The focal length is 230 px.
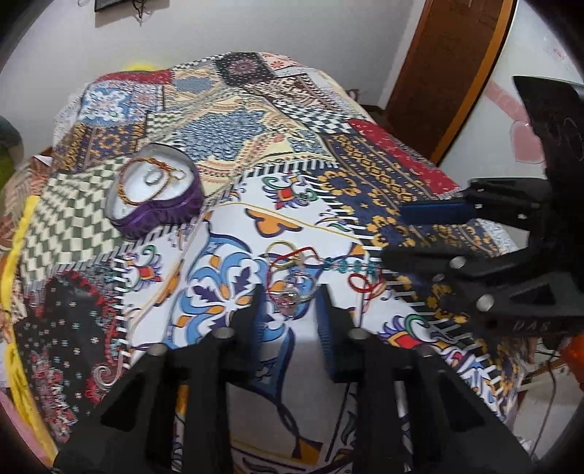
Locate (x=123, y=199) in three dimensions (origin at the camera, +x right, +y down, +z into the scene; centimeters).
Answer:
(-16.1, -3.4, 16.7)

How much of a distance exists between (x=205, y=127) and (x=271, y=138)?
0.111 metres

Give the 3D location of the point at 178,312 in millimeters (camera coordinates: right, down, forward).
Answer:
(-70, 47, 118)

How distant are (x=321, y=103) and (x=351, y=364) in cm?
54.3

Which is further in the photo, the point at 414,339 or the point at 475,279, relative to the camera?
the point at 414,339

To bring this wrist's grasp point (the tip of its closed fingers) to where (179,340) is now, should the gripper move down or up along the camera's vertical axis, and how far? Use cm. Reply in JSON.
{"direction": "down", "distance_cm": 2.5}

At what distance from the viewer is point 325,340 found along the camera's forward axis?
3.48 inches

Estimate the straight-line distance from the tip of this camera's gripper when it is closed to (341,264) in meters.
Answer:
0.038

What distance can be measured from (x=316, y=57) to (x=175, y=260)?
1687 mm

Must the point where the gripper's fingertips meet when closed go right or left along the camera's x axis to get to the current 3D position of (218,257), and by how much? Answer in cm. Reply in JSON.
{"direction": "left", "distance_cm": 4.8}

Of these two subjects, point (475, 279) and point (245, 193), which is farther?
point (245, 193)

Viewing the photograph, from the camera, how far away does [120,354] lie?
0.359 ft

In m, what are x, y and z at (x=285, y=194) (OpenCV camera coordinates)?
(-0.006, -0.033, 0.181)

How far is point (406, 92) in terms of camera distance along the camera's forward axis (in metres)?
1.517

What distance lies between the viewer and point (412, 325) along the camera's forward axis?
0.351 ft

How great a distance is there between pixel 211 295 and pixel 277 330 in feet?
0.144

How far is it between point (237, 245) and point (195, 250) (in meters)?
0.038

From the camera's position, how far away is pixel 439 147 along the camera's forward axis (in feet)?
3.227

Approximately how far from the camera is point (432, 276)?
3.95 inches

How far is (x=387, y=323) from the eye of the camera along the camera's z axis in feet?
0.357

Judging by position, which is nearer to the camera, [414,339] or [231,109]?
[414,339]

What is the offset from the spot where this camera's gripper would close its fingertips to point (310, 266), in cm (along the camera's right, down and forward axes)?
(1.2, -1.5, 1.0)

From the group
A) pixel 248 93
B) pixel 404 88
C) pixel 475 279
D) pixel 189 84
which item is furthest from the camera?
pixel 404 88

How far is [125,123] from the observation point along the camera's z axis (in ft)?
1.009

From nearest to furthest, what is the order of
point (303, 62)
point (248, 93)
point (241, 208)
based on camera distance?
point (241, 208) < point (248, 93) < point (303, 62)

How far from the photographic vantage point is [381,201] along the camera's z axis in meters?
0.197

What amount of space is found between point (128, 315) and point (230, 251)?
0.321 feet
